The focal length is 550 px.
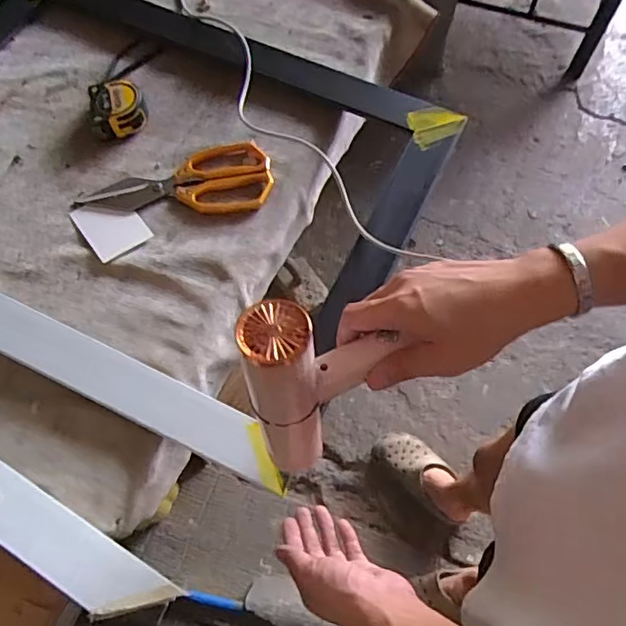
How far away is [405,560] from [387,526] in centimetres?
7.9

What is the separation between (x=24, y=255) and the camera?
0.624 meters

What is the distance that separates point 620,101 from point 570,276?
69.55 inches

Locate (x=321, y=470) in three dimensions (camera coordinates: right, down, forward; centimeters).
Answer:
(2.0, 37.2, 130.1)

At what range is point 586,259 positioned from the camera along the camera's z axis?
1.160ft

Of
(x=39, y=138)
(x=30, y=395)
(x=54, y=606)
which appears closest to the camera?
(x=54, y=606)

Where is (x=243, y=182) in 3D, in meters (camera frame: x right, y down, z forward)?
(-0.083, -0.156, 0.657)

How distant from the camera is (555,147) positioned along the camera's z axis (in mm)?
1691

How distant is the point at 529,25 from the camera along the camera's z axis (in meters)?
1.899

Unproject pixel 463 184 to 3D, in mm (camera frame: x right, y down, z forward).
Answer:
(435, -373, 1598)

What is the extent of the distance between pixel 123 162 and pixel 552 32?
1.761 m

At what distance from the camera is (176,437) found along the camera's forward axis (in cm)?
52.8

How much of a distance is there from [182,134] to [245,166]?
0.099m

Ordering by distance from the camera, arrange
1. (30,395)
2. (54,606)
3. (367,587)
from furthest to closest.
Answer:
1. (30,395)
2. (54,606)
3. (367,587)

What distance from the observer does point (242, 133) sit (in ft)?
2.280

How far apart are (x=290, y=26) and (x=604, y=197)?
47.84 inches

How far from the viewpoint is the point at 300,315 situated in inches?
14.03

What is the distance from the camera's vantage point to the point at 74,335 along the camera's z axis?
56.7cm

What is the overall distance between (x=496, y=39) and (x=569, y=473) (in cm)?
187.3

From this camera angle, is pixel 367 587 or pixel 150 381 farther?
pixel 150 381

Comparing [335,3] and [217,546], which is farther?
[217,546]

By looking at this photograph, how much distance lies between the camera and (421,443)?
1.275 m

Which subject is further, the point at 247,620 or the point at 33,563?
the point at 247,620
